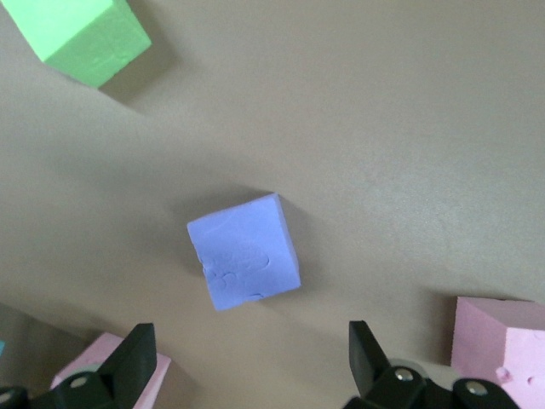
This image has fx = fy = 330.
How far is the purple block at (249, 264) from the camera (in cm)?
21.2
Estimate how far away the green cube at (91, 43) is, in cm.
21.7
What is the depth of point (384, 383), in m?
0.101
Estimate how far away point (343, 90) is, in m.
0.255
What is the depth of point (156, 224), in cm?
26.9
